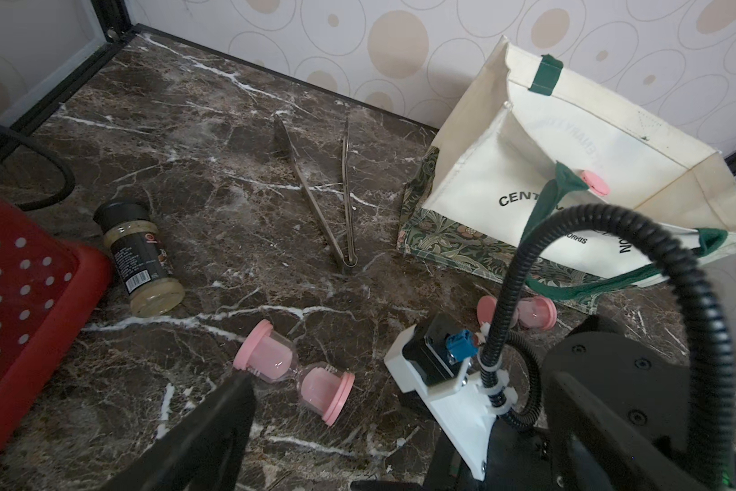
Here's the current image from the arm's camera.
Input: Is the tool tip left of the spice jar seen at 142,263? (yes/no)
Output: no
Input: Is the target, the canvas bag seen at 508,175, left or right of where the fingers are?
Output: right
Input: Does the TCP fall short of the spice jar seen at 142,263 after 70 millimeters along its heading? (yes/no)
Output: yes
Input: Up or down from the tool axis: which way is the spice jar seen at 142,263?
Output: down
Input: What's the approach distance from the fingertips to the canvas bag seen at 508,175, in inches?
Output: 9.2
